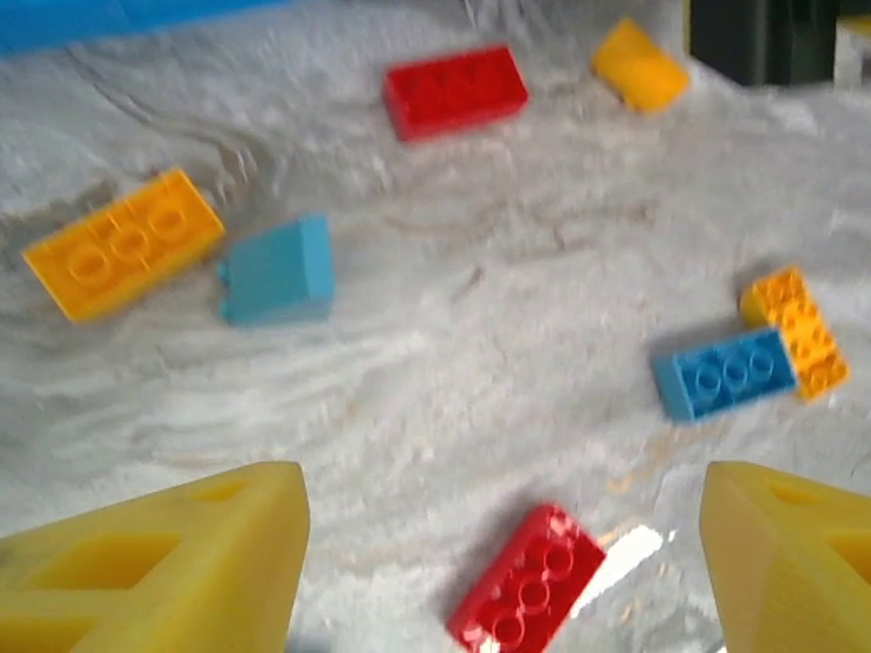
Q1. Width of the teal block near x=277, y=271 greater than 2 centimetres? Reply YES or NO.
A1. YES

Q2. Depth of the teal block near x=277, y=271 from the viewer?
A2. Around 25 centimetres

